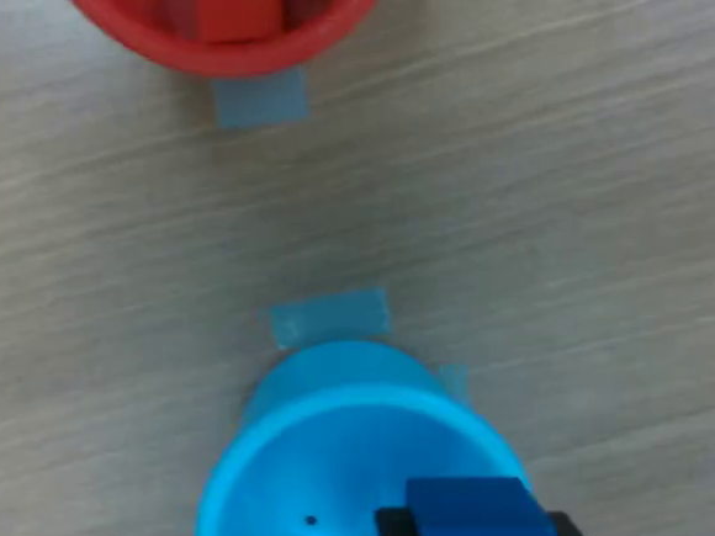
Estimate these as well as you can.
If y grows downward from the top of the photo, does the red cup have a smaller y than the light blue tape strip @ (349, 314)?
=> yes
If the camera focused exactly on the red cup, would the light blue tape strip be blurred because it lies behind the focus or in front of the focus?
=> behind the focus
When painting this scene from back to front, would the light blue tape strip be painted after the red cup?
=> no
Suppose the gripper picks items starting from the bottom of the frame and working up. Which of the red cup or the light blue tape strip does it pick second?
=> the red cup
